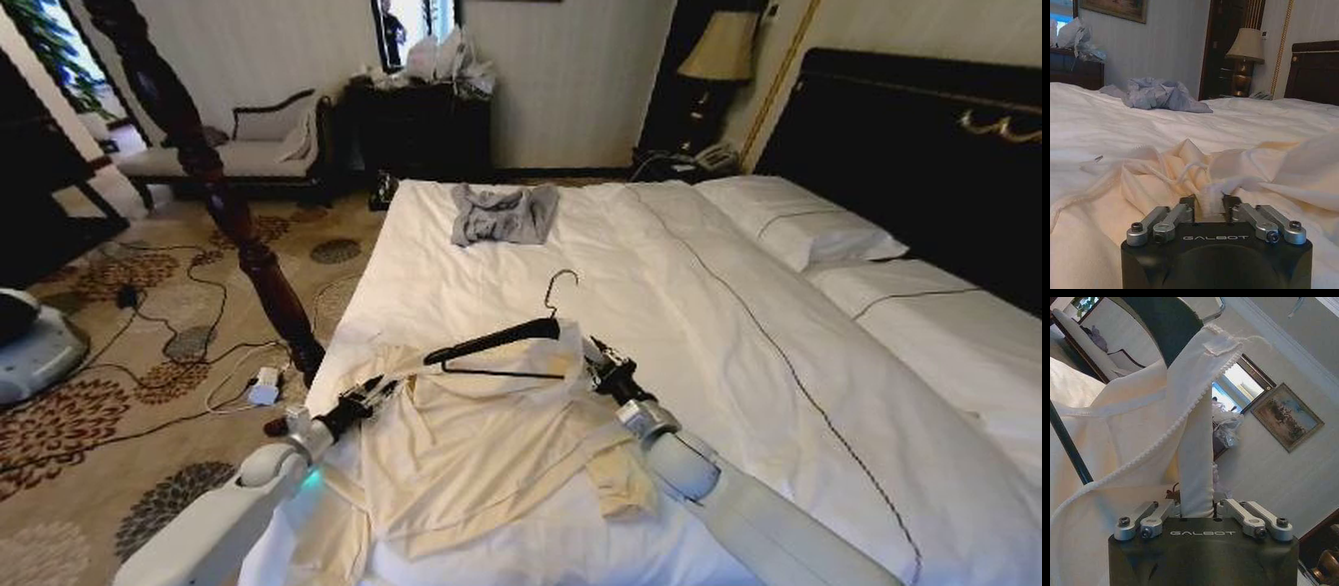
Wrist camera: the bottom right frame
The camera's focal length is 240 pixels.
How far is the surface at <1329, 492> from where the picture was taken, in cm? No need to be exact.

~324 cm

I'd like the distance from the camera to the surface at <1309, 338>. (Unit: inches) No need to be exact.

~120 in

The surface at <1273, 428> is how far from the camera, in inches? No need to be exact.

~134 in

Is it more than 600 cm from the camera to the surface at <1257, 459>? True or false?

false

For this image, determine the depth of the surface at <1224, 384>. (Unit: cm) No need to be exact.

~349 cm

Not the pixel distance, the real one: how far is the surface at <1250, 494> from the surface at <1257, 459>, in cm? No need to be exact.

~50 cm

